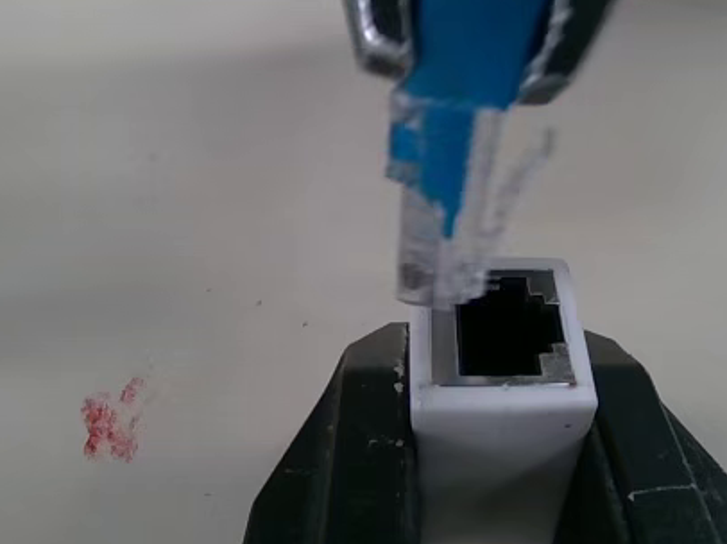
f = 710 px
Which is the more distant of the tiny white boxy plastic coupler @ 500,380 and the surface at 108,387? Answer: the surface at 108,387
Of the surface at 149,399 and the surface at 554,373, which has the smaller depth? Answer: the surface at 554,373
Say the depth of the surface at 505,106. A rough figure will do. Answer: 0.06 metres
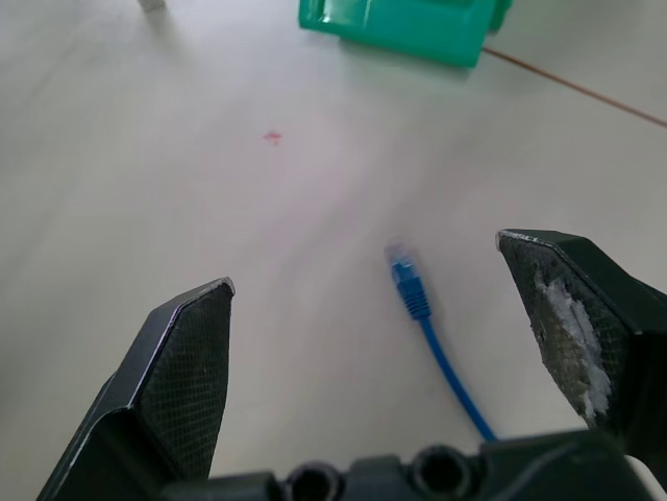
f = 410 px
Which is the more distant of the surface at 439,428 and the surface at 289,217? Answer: the surface at 289,217
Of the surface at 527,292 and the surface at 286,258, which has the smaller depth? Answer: the surface at 527,292
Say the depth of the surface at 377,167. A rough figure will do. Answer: 0.23 metres
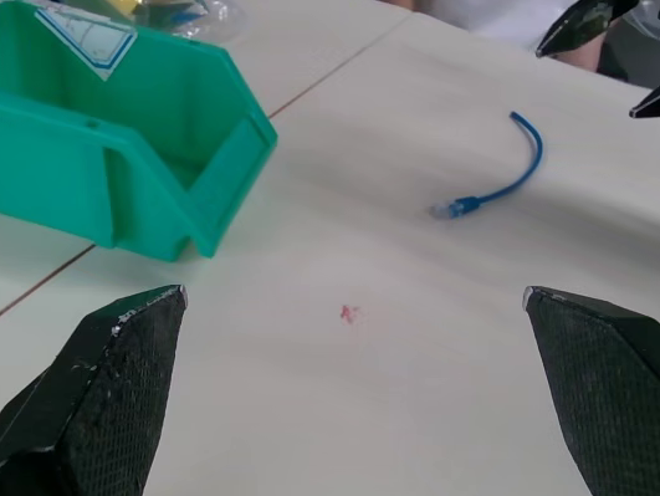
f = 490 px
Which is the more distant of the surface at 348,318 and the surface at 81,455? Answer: the surface at 348,318
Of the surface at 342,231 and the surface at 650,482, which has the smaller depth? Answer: the surface at 650,482
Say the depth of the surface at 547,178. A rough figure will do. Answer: 0.41 metres
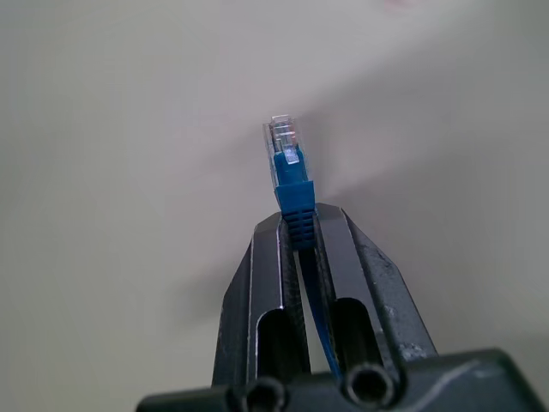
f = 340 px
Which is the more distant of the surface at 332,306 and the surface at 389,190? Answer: the surface at 389,190
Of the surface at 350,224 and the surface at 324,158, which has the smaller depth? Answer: the surface at 350,224
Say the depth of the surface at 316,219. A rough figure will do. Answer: 0.09 metres
